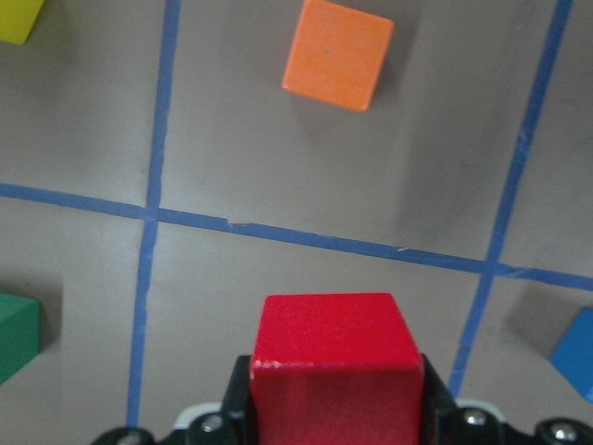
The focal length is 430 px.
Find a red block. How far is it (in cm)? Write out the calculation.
Pixel: (338, 371)
Edges: (250, 368), (422, 368)
Apparent size = 422 - 250 = 172 px
Real size ~ 4.9 cm
Distance from the camera = focal length * real size / apparent size = 430 * 4.9 / 172 = 12.2 cm
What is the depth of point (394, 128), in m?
0.287
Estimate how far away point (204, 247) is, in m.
0.313
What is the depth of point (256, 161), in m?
0.296
